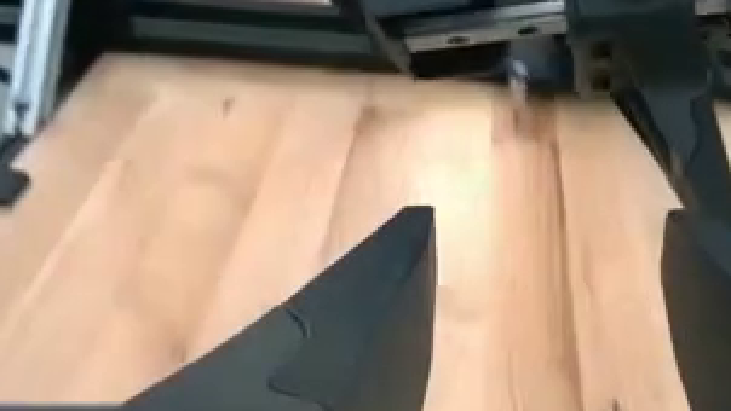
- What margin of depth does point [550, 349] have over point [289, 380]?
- around 32.2 centimetres
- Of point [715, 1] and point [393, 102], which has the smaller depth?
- point [715, 1]
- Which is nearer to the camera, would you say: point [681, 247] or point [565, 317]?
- point [681, 247]
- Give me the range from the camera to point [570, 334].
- around 39.4 centimetres
